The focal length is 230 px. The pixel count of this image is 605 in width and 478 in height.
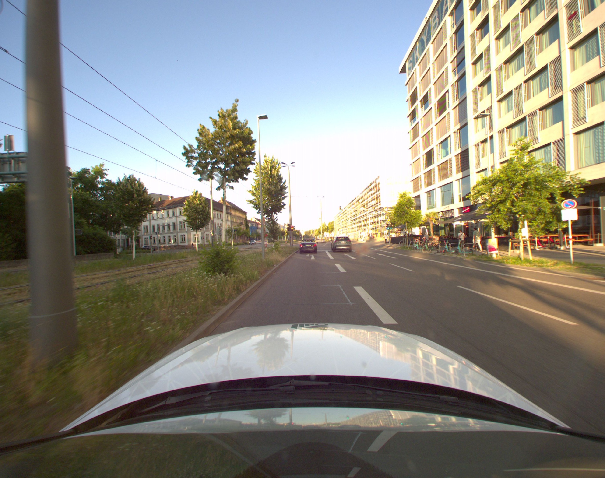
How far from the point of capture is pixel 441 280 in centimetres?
780

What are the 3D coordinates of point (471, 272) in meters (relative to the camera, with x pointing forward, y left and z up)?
(9.29, -6.76, -1.41)

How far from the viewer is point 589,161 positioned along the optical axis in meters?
14.3

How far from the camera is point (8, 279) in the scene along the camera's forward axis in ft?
29.0

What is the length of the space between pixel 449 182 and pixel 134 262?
121ft

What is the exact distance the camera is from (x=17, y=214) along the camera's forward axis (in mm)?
19973

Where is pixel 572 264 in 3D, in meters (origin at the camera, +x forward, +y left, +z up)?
(9.67, -11.35, -1.15)

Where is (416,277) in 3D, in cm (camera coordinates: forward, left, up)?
(845, -411, -146)

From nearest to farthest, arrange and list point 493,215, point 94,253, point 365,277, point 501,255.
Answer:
1. point 365,277
2. point 493,215
3. point 501,255
4. point 94,253

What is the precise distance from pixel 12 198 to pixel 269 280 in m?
29.7

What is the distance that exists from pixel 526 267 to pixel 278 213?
14885 mm

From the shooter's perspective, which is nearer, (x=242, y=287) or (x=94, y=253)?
(x=242, y=287)

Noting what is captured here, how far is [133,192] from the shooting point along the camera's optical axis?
17410mm

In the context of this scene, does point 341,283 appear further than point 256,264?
No

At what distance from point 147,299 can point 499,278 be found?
1052 cm

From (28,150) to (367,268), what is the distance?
10.6 meters

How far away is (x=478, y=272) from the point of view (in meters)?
9.19

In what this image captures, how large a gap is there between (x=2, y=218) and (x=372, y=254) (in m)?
32.8

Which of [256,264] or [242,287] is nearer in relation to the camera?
[242,287]

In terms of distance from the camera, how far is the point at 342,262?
1385 cm

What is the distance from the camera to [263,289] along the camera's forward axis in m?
6.87

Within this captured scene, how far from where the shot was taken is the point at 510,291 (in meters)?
6.08

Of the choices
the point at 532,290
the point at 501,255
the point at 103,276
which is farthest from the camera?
the point at 501,255
